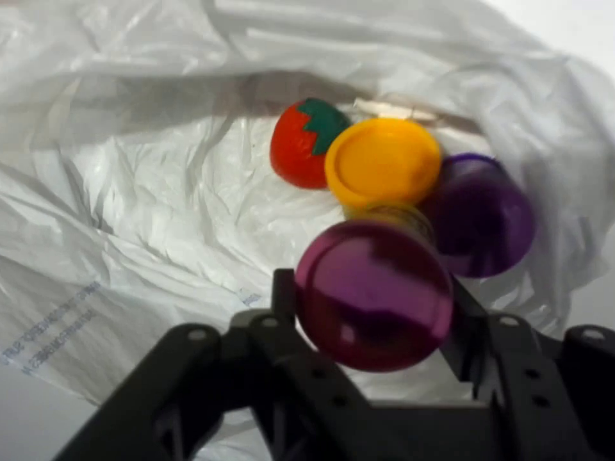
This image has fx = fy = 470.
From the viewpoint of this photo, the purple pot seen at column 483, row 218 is 8.0in away.
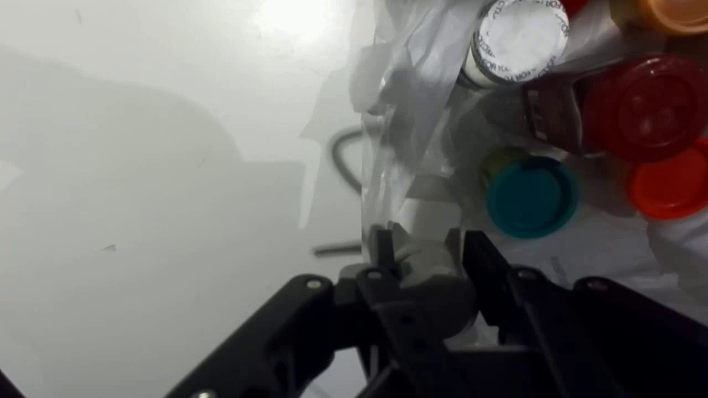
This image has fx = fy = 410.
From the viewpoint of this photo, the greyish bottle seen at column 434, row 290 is 5.5in away.
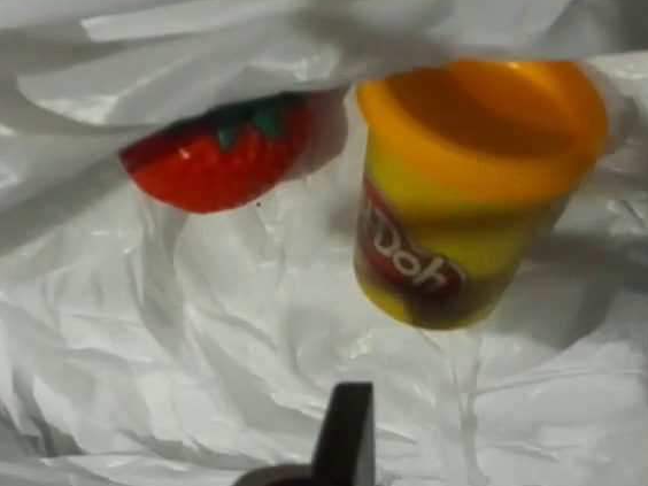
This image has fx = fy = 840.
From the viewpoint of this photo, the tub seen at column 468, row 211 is 6.4in away.
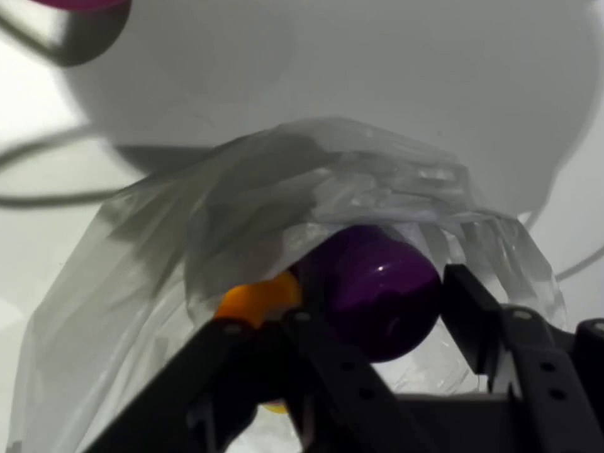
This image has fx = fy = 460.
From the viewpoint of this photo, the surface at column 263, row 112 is 7.4in away.
